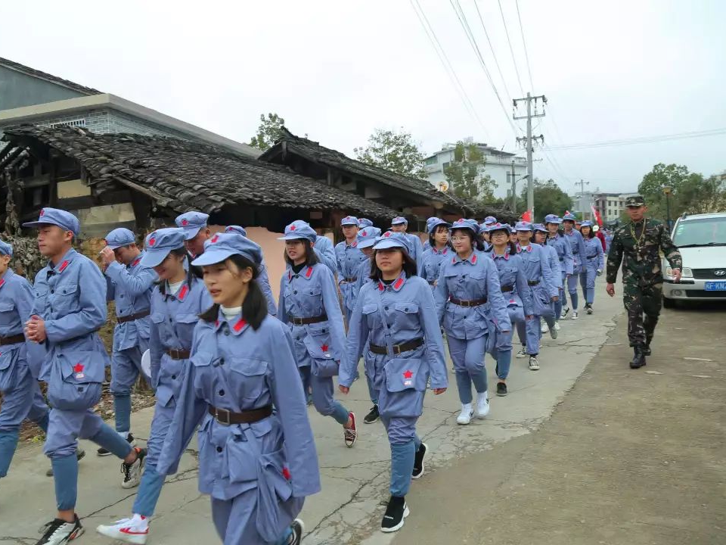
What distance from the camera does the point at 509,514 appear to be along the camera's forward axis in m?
3.76

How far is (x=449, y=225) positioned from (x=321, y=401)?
4046 millimetres

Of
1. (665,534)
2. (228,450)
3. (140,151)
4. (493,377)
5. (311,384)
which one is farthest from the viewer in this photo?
(140,151)

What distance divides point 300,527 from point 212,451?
2.45 ft

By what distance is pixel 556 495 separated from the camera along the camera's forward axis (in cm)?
399

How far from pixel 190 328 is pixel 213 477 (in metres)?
1.48

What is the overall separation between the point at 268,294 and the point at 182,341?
127 centimetres

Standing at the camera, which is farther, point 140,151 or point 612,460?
point 140,151

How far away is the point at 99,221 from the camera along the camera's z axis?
9011 millimetres

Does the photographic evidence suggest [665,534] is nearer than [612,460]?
Yes

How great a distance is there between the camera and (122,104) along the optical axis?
558 inches

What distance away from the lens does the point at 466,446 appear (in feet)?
16.6

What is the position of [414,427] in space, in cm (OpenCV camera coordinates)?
(34, 103, 382)

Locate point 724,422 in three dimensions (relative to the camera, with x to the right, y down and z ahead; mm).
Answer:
(3302, 1373, 5308)

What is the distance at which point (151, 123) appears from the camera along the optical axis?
15.5 m

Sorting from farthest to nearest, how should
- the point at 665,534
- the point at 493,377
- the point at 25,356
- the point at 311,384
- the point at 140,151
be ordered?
the point at 140,151
the point at 493,377
the point at 311,384
the point at 25,356
the point at 665,534

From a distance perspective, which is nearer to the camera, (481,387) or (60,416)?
(60,416)

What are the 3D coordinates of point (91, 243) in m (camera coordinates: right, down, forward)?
(-4.27, -0.46, 8.90)

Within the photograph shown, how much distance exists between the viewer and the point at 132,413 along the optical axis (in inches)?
257

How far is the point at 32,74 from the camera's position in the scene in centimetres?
1814

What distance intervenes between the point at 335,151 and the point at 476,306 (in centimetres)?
1301

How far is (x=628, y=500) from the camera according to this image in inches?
152

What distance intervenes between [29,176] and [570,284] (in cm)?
1061
